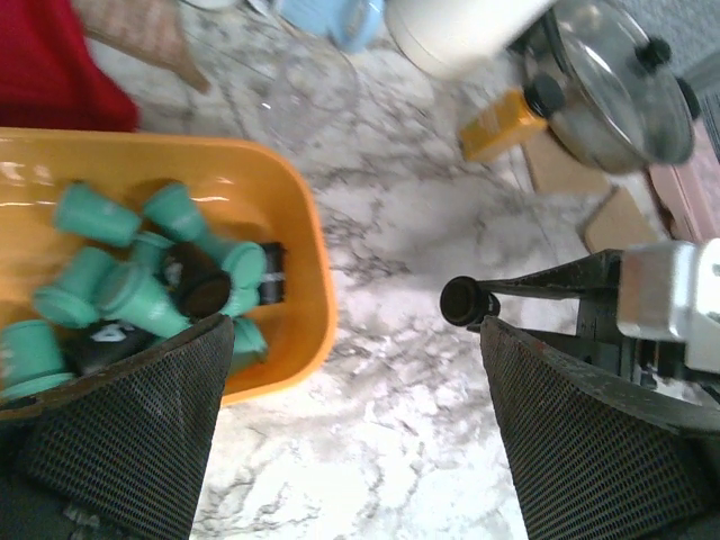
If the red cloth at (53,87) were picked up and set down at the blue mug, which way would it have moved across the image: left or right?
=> Right
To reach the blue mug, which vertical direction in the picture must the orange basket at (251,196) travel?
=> Up
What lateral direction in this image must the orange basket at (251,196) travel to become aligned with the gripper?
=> Right
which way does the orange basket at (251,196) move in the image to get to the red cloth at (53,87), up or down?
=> Up
